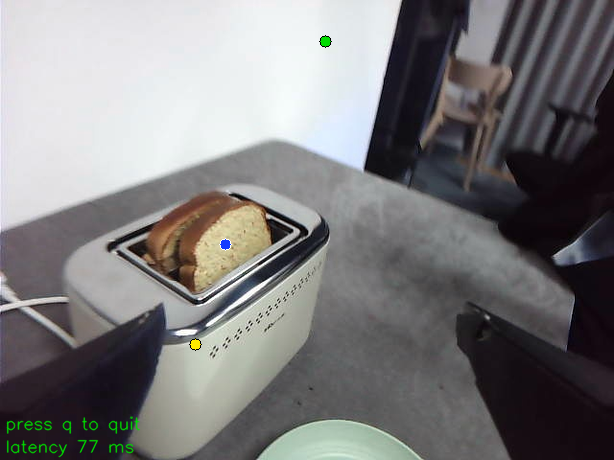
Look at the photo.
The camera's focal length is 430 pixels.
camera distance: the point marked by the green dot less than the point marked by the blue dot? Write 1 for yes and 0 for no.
0
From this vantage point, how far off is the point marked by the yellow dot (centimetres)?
33.7 centimetres.
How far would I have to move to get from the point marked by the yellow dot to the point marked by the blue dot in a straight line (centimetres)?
9.6 centimetres.
